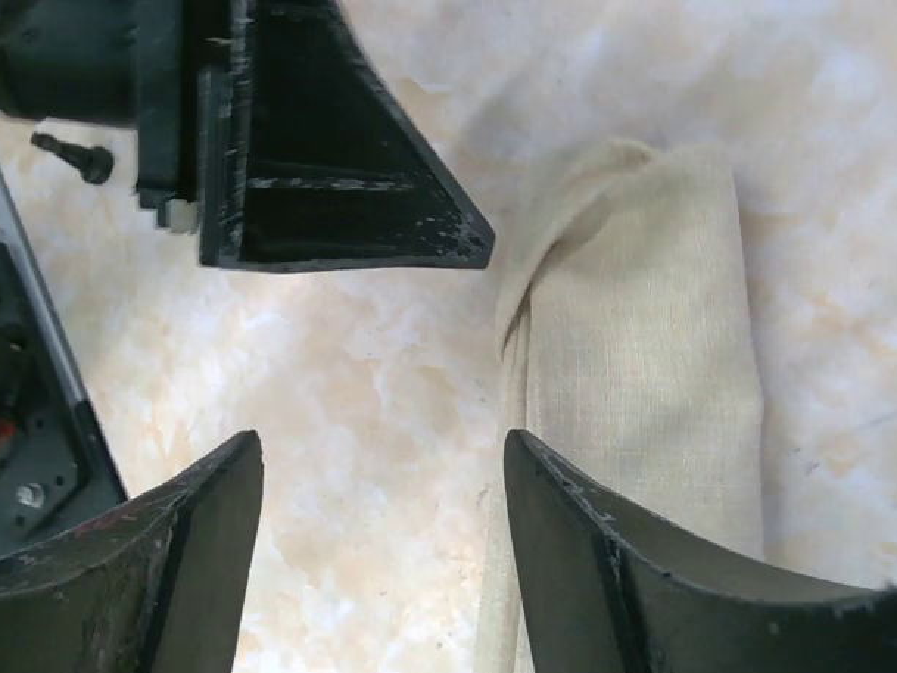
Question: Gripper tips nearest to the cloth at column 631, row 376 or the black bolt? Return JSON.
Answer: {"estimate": "cloth"}

